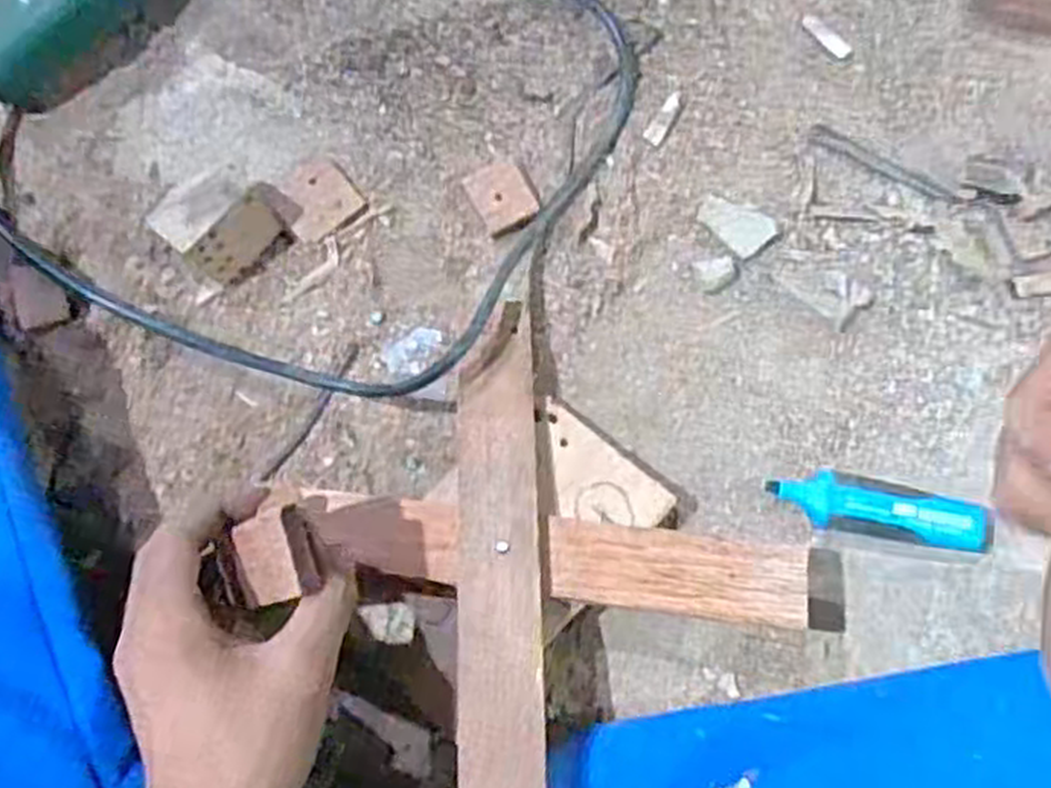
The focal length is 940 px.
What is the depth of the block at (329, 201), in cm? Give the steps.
Edge pixels: (290, 229), (352, 181)
Actual span ≈ 4.2 cm
Apparent span = sqrt((352 - 290)^2 + (229 - 181)^2) = 78 px
Depth = focal length * actual span / apparent span = 940 * 4.2 / 78 = 50.6 cm
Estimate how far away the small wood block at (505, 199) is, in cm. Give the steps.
Edge pixels: (485, 165), (520, 228)
Actual span ≈ 3.8 cm
Apparent span = sqrt((520 - 485)^2 + (228 - 165)^2) = 72 px
Depth = focal length * actual span / apparent span = 940 * 3.8 / 72 = 49.6 cm
